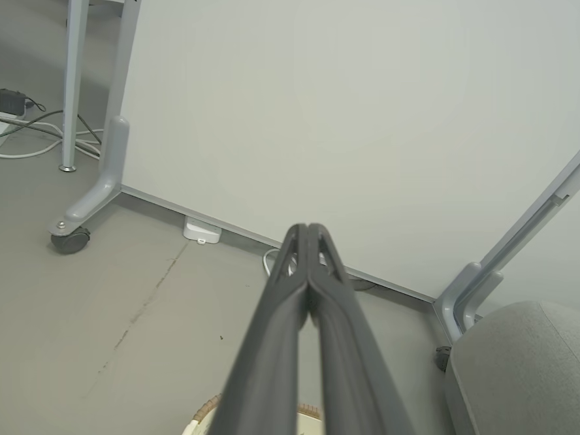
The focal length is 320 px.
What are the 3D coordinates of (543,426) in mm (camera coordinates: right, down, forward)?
(379, 314, 437)

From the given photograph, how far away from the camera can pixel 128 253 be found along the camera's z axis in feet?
2.443

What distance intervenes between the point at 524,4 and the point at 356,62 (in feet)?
1.055

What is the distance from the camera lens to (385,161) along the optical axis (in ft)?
2.335

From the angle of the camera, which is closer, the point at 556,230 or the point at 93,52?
the point at 556,230

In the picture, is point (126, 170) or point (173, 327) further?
point (126, 170)

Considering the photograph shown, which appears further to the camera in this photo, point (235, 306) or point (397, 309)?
point (397, 309)

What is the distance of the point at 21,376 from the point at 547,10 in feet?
3.514

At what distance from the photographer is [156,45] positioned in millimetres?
634

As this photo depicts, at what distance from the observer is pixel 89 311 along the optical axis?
604 mm

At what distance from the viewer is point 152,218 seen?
86.5 centimetres

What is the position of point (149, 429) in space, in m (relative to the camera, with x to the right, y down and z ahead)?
(-0.209, 0.317, 0.490)

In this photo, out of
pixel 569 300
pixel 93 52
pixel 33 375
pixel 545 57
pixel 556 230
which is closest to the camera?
pixel 33 375

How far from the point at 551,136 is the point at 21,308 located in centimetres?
108.9

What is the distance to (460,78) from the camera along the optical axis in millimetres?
607

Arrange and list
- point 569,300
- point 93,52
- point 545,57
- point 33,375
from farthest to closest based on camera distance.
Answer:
point 93,52
point 569,300
point 545,57
point 33,375

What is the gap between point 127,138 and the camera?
2.428ft

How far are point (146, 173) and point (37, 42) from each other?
4.598ft

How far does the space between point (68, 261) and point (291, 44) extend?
0.620 m

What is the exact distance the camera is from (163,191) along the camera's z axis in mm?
803

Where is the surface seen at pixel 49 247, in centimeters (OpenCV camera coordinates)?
(-49.0, 6.2, 68.1)

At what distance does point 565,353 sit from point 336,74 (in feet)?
2.099

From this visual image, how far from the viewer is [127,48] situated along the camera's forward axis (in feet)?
2.110
